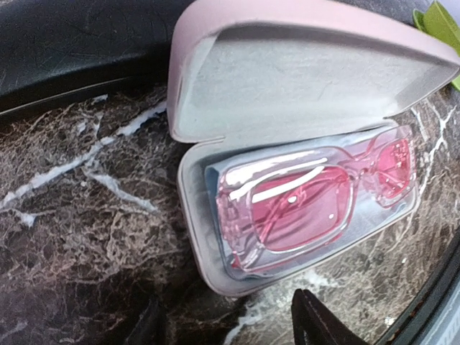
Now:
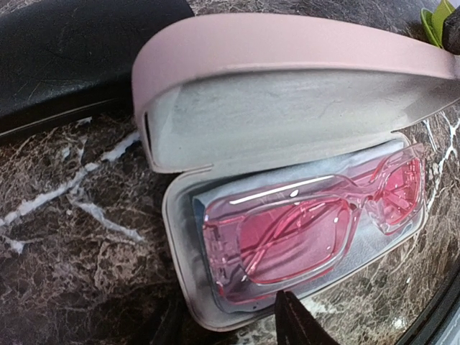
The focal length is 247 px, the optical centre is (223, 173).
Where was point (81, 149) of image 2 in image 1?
[97, 124]
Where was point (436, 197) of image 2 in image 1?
[428, 183]
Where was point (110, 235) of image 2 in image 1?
[124, 205]
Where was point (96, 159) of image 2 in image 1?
[112, 133]
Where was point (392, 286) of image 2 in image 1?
[389, 264]
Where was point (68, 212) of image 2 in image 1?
[83, 184]
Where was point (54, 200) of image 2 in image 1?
[68, 172]
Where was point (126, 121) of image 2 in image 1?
[140, 100]
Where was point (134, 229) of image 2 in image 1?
[147, 200]
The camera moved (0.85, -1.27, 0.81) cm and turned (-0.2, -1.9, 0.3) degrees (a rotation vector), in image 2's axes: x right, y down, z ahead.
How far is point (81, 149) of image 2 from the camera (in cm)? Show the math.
Same point in image 1: (97, 124)
Lens distortion: too large to triangulate
Depth ≈ 10.2 cm
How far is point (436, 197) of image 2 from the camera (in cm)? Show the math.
Same point in image 1: (428, 183)
Lens distortion: too large to triangulate
Depth ≈ 15.9 cm
